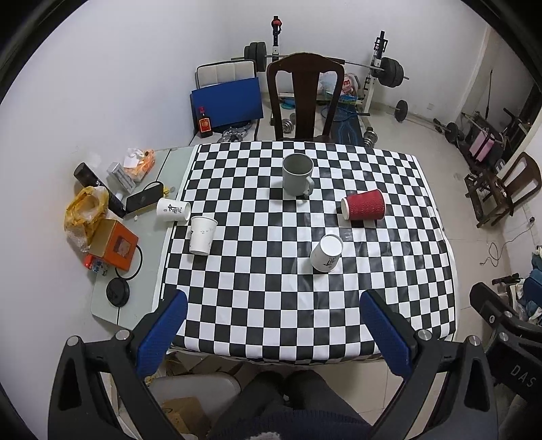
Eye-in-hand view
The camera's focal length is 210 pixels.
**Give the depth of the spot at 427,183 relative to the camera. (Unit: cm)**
63.6 cm or so.

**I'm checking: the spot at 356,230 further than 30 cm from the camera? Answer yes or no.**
yes

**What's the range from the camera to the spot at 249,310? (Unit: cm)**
Maybe 47.4 cm.

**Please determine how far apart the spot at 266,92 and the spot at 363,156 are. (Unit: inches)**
Estimated: 80.2 in.

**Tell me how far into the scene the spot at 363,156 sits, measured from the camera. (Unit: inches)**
Depth: 27.3 in.

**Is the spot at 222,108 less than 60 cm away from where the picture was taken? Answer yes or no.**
no

